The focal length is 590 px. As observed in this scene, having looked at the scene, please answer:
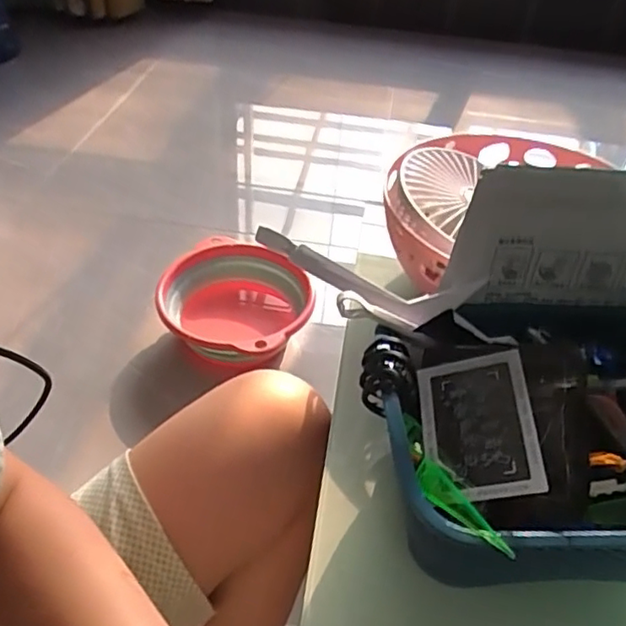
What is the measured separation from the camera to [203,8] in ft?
8.079

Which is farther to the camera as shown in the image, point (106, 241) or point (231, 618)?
point (106, 241)

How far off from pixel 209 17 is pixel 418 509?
253.5 cm

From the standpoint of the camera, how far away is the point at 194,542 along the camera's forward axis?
49.9cm

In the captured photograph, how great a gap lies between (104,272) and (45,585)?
1.021 m

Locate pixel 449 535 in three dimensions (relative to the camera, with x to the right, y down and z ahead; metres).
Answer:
(0.068, 0.111, 0.297)

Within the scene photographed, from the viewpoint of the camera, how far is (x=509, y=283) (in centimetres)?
40.5

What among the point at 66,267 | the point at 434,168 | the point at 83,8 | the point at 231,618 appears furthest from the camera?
the point at 83,8

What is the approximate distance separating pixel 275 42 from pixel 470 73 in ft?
2.497

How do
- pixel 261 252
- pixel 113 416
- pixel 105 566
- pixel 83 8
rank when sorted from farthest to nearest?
pixel 83 8, pixel 261 252, pixel 113 416, pixel 105 566

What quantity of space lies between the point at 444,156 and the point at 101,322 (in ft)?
2.600

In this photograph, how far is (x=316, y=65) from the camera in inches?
91.34

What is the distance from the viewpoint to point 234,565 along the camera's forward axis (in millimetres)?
492

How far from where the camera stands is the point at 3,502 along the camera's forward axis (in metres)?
0.326

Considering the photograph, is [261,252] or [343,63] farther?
[343,63]

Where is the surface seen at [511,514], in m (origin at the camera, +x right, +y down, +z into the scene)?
(0.098, 0.099, 0.293)

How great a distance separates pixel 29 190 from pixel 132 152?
27.6 cm

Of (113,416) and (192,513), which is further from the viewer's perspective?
(113,416)

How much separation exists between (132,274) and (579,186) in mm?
1021

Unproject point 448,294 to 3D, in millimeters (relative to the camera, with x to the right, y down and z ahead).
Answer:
(88, -12, 386)

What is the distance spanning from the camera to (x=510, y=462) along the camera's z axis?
0.304m

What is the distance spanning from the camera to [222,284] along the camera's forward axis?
119.8cm

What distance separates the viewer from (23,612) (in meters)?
0.303
